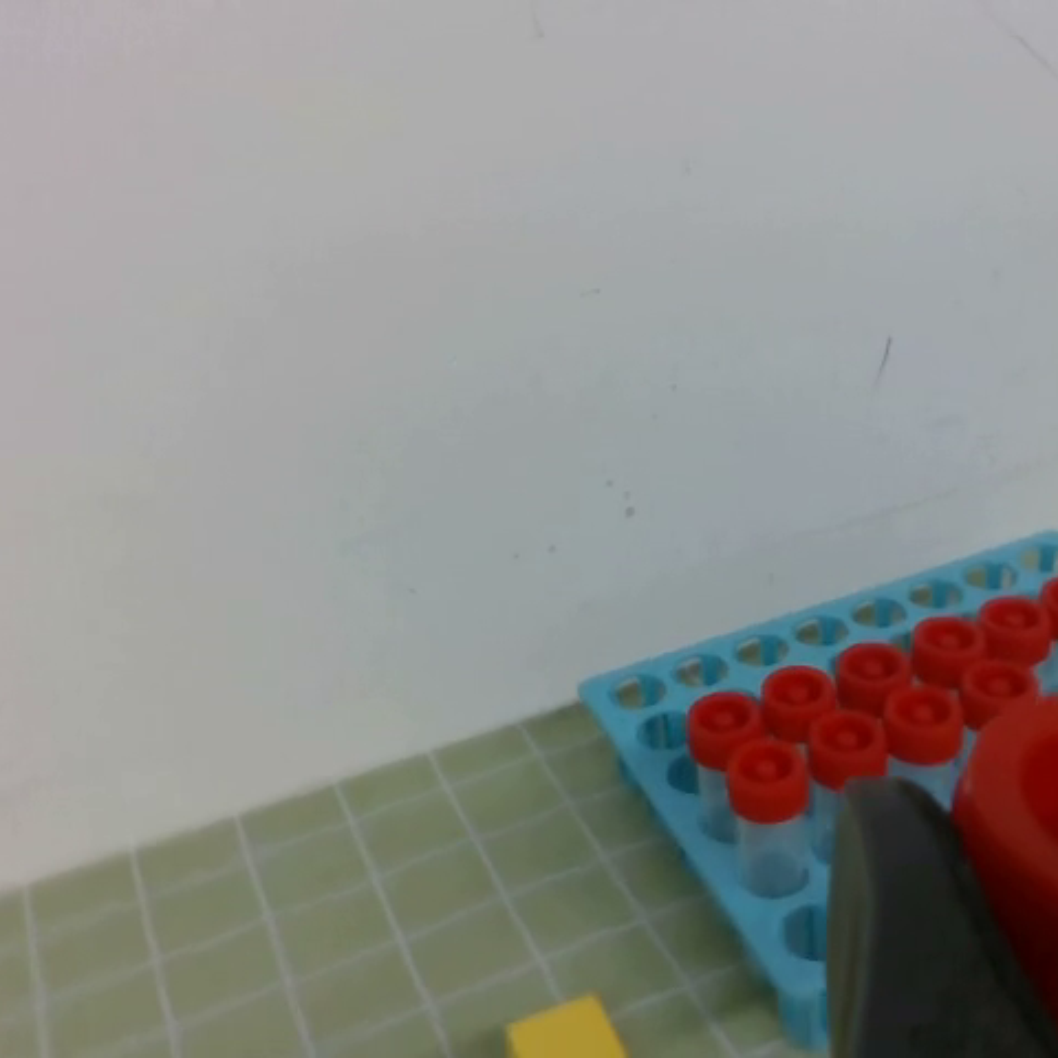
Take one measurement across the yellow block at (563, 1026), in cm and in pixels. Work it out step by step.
True size: about 3.9 cm
Edge pixels: (510, 1026), (611, 1026)
Size in the image = 611 - 510 = 101 px
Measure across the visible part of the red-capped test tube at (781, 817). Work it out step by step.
True size: about 2.8 cm
Edge pixels: (737, 817), (807, 817)
Size in the image = 807 - 737 = 70 px
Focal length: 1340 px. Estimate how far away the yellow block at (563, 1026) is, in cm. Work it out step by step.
Distance from the camera = focal length * true size / size in the image = 1340 * 3.9 / 101 = 51.7 cm
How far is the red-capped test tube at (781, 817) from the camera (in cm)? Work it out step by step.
Distance from the camera = focal length * true size / size in the image = 1340 * 2.8 / 70 = 53.6 cm
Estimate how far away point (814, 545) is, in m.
0.726
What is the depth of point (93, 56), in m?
0.500
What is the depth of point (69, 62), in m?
0.498
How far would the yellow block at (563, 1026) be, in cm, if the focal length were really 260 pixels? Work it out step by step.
Distance from the camera = focal length * true size / size in the image = 260 * 3.9 / 101 = 10.0 cm
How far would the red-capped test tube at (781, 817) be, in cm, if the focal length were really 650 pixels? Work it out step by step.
Distance from the camera = focal length * true size / size in the image = 650 * 2.8 / 70 = 26.0 cm
